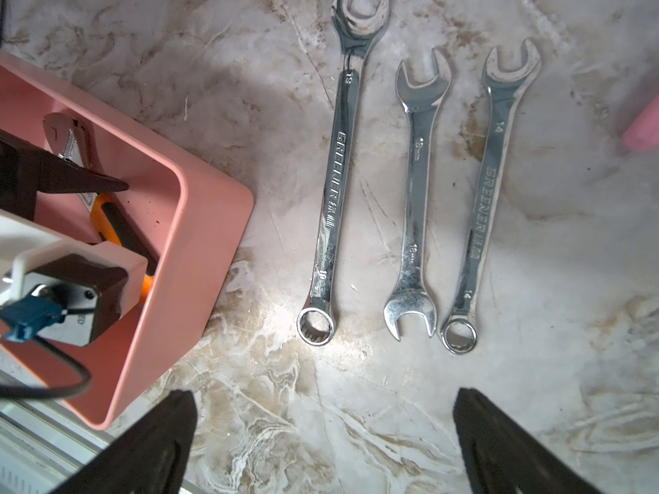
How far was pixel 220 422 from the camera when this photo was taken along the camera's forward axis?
0.798ft

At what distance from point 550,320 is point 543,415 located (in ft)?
0.19

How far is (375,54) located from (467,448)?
201 mm

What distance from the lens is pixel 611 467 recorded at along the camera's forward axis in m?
0.17

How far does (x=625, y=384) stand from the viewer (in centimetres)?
16.7

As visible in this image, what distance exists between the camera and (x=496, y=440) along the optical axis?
2.96 inches

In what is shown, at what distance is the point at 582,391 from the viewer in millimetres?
173

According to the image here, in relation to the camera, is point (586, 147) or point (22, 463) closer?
point (586, 147)

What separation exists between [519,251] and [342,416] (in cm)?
16.6

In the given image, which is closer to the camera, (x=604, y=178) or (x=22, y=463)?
(x=604, y=178)

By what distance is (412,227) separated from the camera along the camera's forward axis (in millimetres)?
184

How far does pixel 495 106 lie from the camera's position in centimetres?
16.5

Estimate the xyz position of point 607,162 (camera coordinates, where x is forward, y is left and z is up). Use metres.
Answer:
(0.158, -0.158, 0.045)

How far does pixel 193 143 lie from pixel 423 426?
26.6cm

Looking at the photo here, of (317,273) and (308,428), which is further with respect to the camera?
(308,428)

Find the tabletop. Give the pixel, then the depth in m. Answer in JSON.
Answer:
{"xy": [578, 299], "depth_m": 0.168}

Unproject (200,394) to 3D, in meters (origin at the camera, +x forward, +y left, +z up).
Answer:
(0.246, 0.115, -0.122)

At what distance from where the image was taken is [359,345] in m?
0.20
